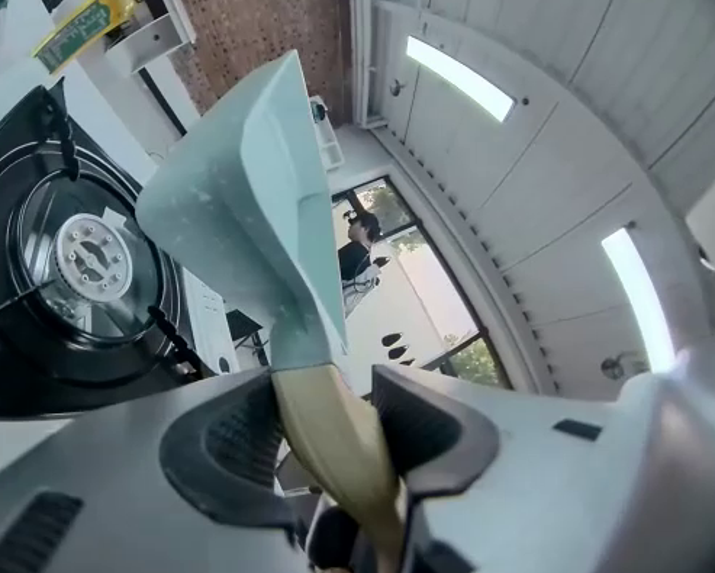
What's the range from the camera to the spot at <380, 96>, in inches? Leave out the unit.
107.5

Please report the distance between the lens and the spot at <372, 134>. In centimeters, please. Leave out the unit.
319.2

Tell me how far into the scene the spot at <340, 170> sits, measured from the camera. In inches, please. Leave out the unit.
118.2

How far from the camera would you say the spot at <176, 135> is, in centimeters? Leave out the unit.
182.5

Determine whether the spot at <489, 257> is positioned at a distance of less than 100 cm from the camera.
No.

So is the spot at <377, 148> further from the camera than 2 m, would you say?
Yes.

